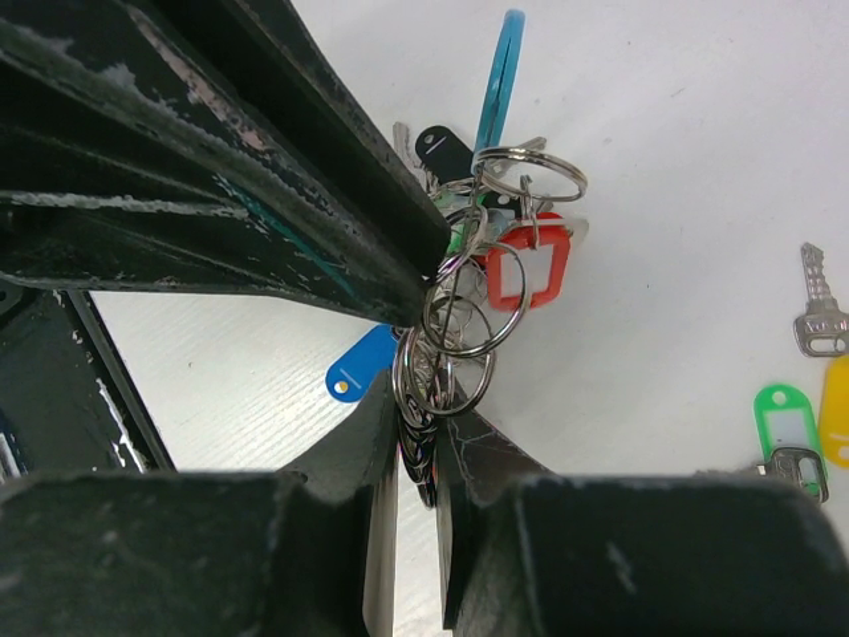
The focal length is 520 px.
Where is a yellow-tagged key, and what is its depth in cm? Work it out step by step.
Position in the image: (836, 394)
Edges: (833, 361), (833, 462)
Size in the image = 462 - 361 = 101 px
True size: about 4.3 cm
Distance from the camera = focal length * true size / size in the image = 520 * 4.3 / 101 = 22.1 cm
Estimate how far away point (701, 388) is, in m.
0.233
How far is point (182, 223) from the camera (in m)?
0.084
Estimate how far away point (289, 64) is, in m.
0.072
